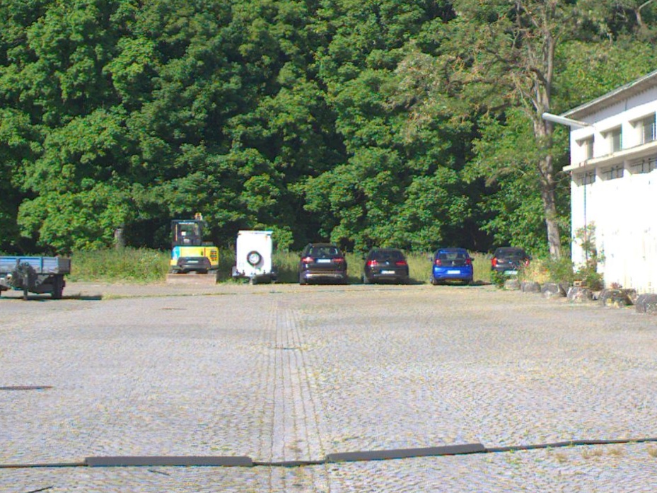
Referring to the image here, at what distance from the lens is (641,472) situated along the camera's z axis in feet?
52.4

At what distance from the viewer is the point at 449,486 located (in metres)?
15.8

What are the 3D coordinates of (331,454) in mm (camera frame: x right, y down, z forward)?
(22, 1579, 18494)

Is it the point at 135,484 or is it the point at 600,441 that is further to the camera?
the point at 600,441

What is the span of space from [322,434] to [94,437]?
1.98 meters

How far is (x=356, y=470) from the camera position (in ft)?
56.2

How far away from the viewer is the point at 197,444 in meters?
18.8

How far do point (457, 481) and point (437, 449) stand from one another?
6.59ft

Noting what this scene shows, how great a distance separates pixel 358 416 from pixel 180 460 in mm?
4857

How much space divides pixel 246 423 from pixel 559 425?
3.09 metres

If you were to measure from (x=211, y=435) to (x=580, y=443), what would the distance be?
3171mm

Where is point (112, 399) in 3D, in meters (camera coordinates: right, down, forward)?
(-2.14, 1.50, 24.05)

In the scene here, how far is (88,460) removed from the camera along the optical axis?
17603 mm

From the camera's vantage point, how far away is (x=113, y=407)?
22.9 metres

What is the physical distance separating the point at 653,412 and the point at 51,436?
17.1ft

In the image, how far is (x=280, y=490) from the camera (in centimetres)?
1593

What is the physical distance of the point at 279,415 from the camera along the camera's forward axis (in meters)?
22.2

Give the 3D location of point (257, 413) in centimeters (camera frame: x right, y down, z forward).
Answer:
(-66, 152, 2229)

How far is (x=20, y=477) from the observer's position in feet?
53.6
